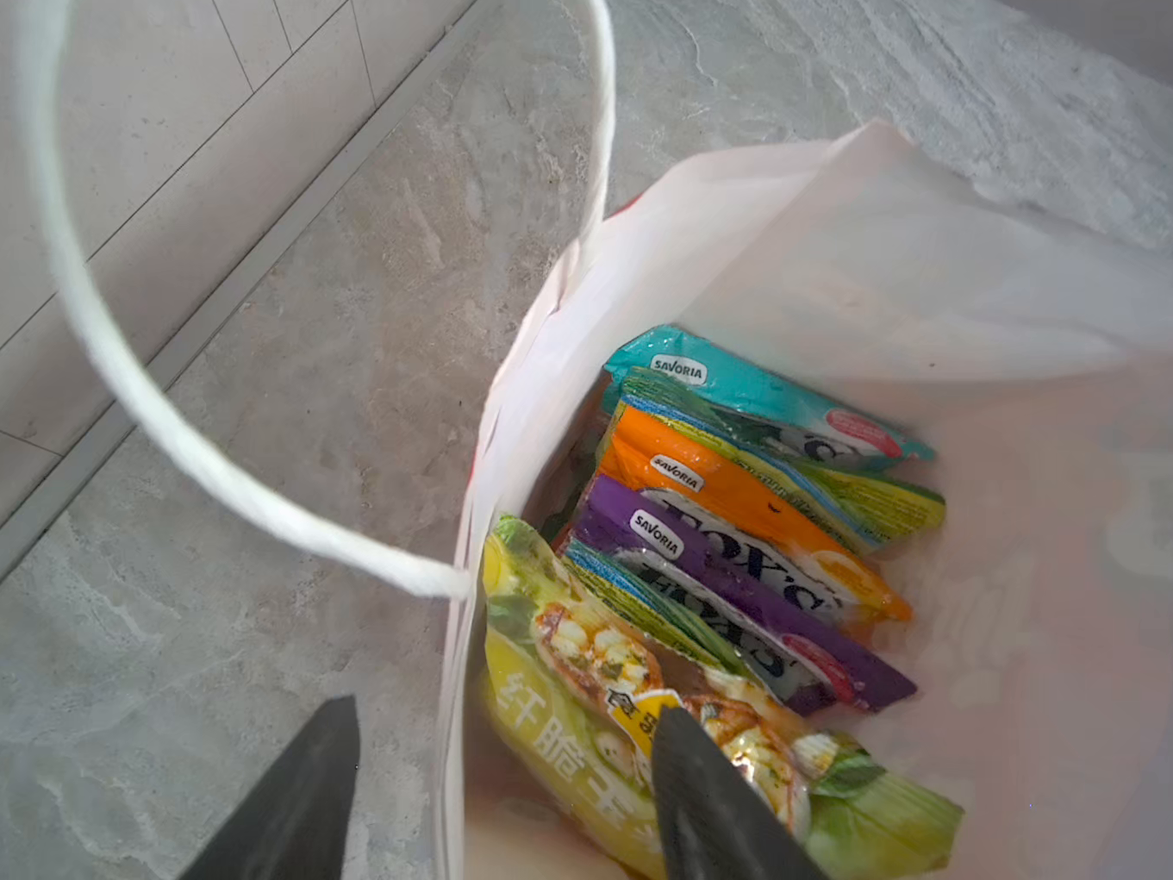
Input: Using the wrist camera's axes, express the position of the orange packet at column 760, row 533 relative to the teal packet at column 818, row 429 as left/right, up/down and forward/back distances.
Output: left 3.5 cm, down 4.0 cm, back 1.9 cm
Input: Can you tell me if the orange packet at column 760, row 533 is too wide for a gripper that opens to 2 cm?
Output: yes
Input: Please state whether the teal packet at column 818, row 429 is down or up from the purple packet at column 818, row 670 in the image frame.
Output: up
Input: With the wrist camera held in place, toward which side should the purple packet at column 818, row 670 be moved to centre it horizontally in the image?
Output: left
